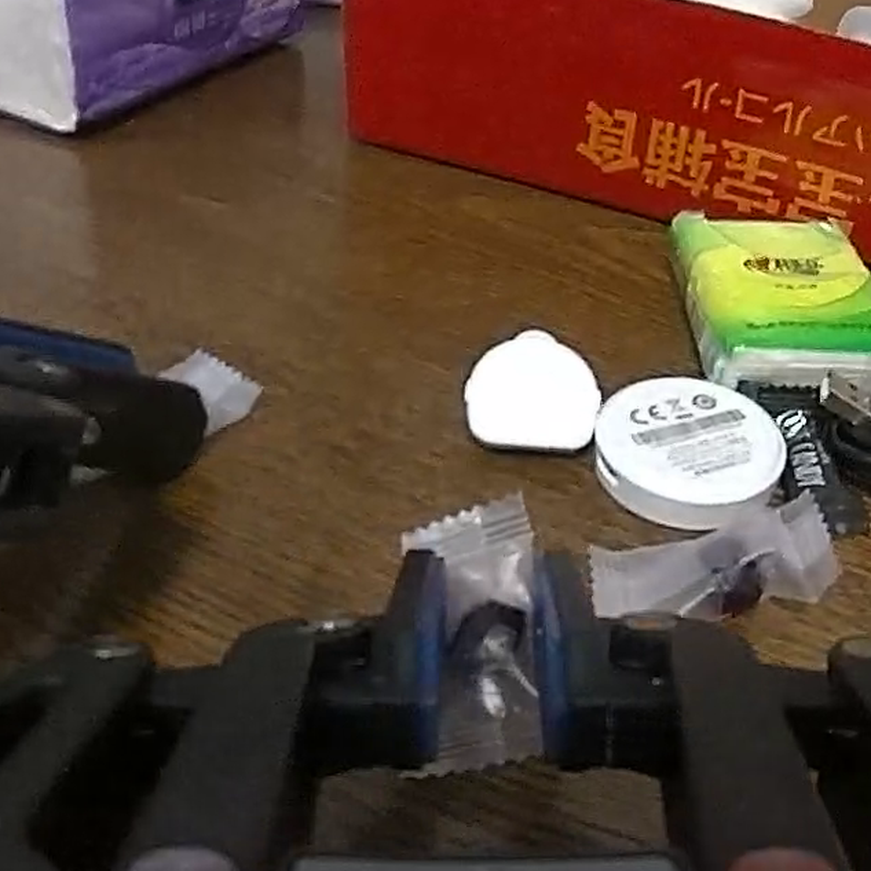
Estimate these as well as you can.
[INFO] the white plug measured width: 2.9 centimetres
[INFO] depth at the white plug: 21.5 centimetres
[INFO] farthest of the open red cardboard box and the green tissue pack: the open red cardboard box
